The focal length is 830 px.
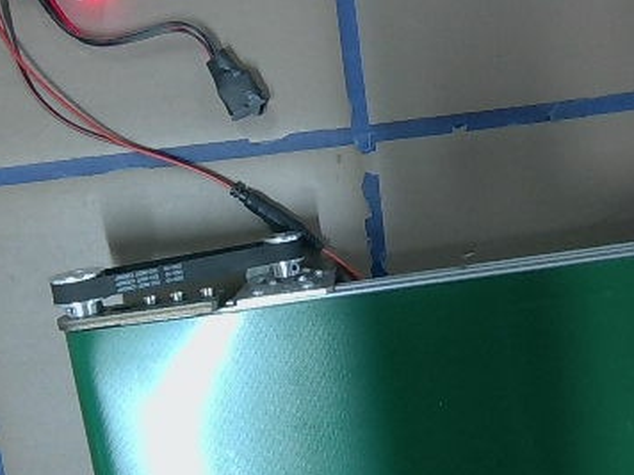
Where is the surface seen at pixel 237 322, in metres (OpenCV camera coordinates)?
(-0.038, 0.041, 0.399)

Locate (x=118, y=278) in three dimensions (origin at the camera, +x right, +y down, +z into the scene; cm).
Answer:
(-9.7, 2.0, 40.5)

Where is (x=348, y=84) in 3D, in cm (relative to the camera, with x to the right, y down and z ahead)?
(1.7, -8.3, 45.1)

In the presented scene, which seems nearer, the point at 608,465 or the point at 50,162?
the point at 608,465

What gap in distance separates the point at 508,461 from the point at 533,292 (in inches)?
3.41

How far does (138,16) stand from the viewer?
1.479 feet

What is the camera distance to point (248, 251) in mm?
419

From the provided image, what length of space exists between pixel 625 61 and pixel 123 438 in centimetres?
32.9

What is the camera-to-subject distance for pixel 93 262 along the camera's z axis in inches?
18.64

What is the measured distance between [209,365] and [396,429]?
9.7 cm

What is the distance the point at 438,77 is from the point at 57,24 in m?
0.207

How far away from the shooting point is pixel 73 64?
0.457 metres

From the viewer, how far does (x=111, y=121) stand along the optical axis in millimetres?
460

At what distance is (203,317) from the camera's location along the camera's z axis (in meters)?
0.400

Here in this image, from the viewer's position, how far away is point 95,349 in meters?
0.405

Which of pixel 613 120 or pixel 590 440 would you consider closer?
pixel 590 440

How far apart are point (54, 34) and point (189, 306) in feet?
0.571

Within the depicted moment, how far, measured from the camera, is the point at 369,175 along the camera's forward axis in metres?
0.458

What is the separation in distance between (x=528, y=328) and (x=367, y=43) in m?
0.174

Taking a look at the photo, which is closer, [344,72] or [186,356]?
[186,356]

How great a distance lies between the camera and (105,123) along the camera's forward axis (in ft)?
1.511
